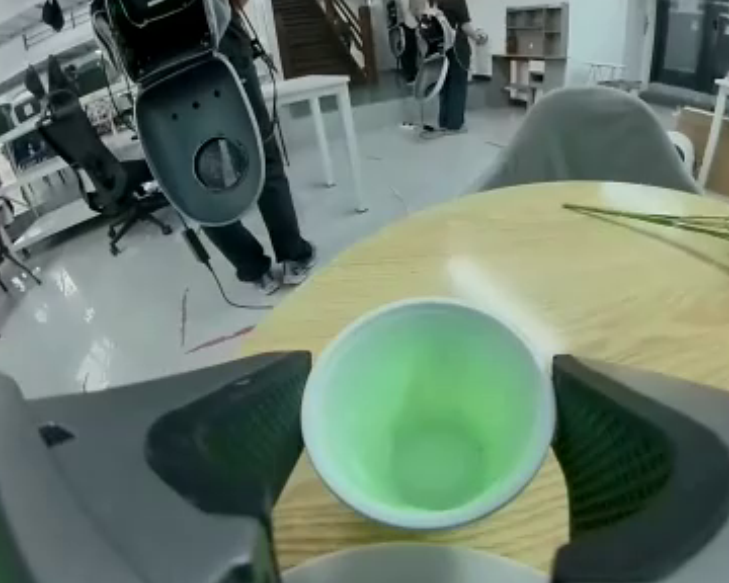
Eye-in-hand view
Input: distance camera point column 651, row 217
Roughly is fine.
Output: 0.2 m.
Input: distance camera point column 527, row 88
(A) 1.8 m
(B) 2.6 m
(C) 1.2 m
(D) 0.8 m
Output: (B) 2.6 m
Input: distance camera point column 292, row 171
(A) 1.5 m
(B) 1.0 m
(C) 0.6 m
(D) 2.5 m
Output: (D) 2.5 m
